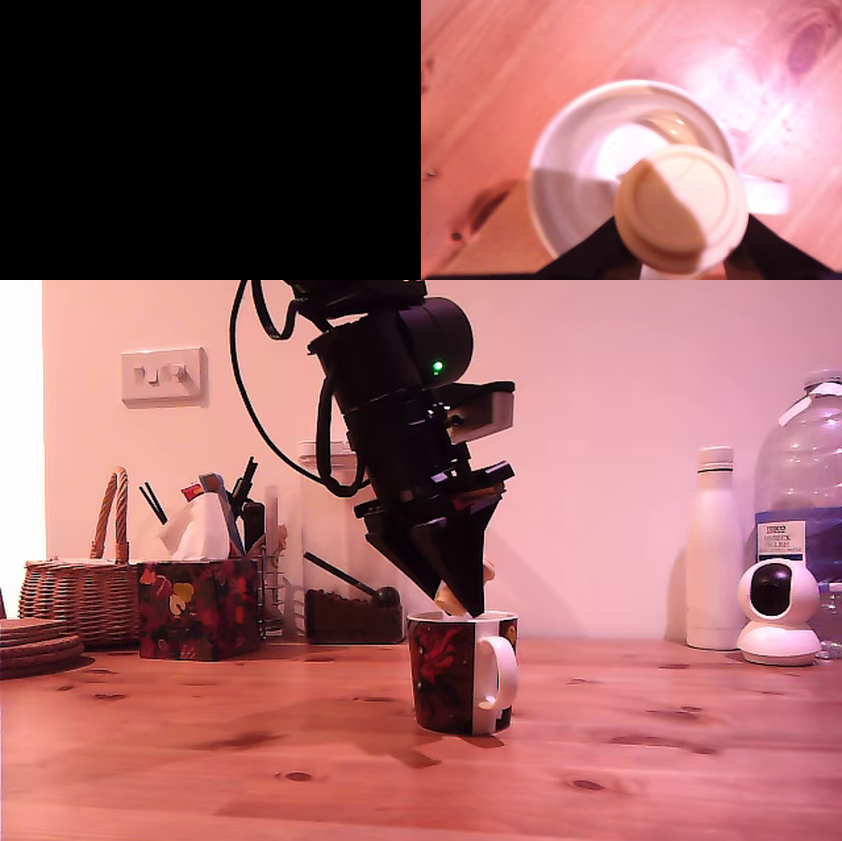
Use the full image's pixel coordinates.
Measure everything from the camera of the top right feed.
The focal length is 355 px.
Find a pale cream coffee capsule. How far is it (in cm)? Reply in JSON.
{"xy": [681, 205], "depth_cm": 8.2}
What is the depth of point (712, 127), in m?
0.149
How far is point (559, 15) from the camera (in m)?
0.219
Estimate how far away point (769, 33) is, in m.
0.218
